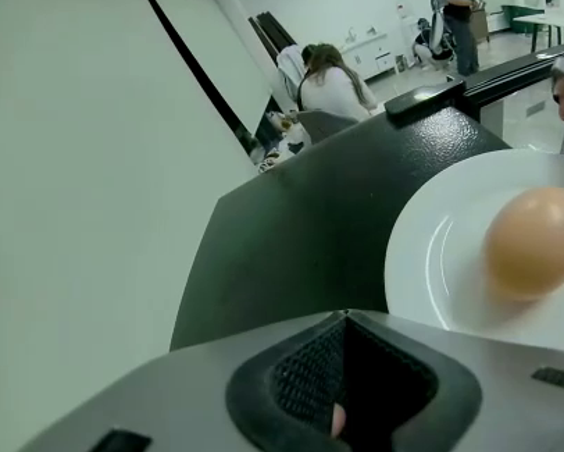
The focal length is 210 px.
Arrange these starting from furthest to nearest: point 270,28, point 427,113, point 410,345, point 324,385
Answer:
point 270,28, point 427,113, point 324,385, point 410,345

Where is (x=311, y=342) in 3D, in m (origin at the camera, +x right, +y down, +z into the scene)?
(0.010, 0.050, 0.085)

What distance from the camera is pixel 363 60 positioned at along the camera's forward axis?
2886 millimetres

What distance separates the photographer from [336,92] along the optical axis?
1123 millimetres

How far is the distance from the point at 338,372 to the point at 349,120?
4.107ft

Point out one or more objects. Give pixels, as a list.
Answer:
- plate [459,270]

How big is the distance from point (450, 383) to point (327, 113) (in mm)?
1311

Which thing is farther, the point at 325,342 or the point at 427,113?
the point at 427,113

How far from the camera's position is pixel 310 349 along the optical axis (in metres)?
0.083

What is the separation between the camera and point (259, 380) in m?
0.062

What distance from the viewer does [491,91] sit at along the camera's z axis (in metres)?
0.146

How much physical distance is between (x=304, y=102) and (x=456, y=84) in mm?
1310

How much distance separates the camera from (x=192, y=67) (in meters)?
1.223

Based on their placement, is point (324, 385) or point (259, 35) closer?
point (324, 385)

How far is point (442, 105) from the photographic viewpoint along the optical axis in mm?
183

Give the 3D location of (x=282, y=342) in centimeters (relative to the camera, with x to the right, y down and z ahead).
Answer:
(-0.2, 4.8, 8.3)

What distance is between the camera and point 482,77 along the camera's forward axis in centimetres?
15.3

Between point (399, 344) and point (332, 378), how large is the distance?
4.4cm
